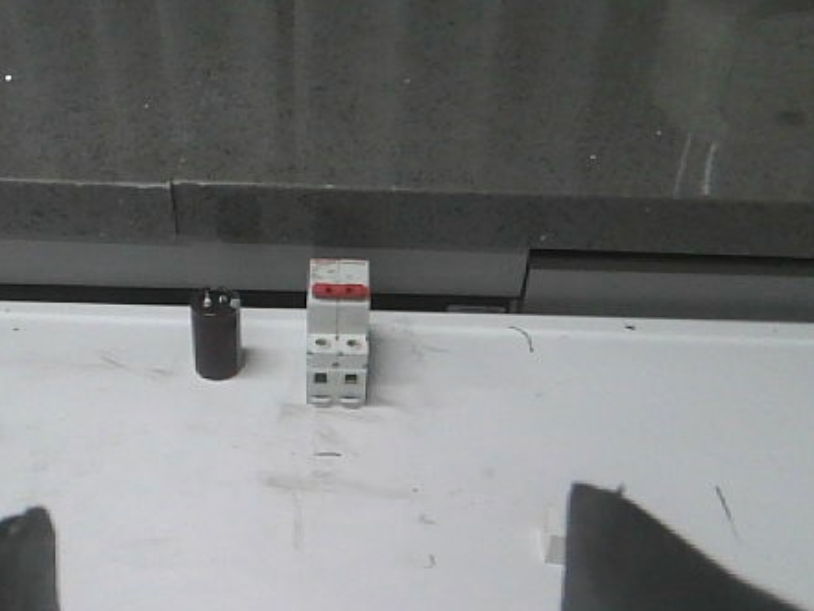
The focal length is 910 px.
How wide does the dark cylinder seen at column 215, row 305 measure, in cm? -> 2.7 centimetres
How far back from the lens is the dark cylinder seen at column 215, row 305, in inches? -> 21.0 inches
